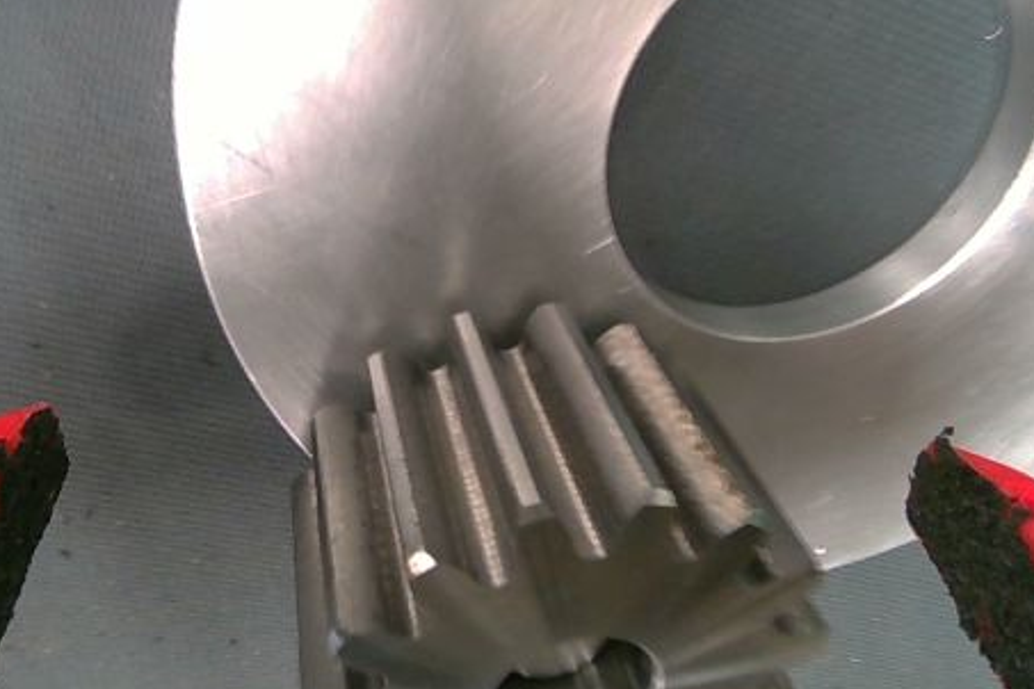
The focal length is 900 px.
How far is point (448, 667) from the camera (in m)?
0.080
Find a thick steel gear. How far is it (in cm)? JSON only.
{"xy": [555, 587], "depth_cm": 7.8}
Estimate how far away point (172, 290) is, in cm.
10.1
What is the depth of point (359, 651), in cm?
7.6
